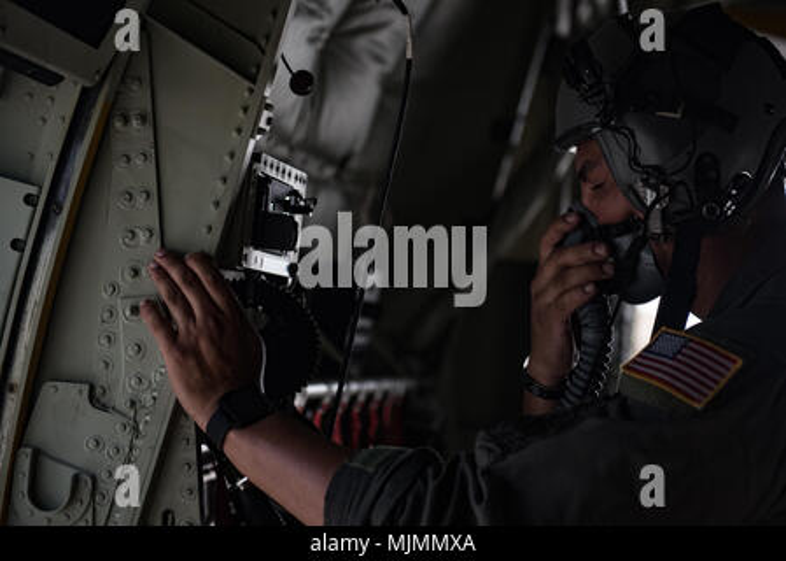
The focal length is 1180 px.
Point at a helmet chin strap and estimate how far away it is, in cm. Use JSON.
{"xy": [681, 279], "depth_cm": 110.6}
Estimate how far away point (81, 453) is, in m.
1.19
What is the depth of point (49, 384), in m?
1.18
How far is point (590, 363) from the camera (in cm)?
128.2
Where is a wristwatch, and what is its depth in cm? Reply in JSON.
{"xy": [238, 412], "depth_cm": 102.7}
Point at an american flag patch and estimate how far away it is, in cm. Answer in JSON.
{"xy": [683, 367], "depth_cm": 97.4}
